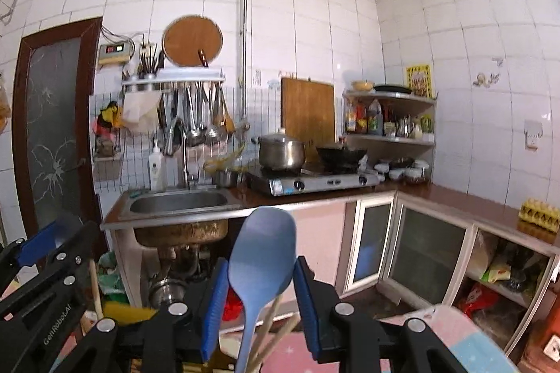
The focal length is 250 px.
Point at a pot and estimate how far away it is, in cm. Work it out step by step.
Pixel: (279, 150)
Opposite edges: (258, 159), (303, 144)
Span in the image = sqrt((303 - 258)^2 + (159 - 144)^2) = 47 px
True span: about 24.5 cm
Depth = focal length * true span / span in the image = 250 * 24.5 / 47 = 130.3 cm
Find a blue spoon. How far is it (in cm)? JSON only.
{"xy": [264, 253], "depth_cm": 11.7}
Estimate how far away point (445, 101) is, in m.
1.331
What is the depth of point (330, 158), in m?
1.384
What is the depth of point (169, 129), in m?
1.244
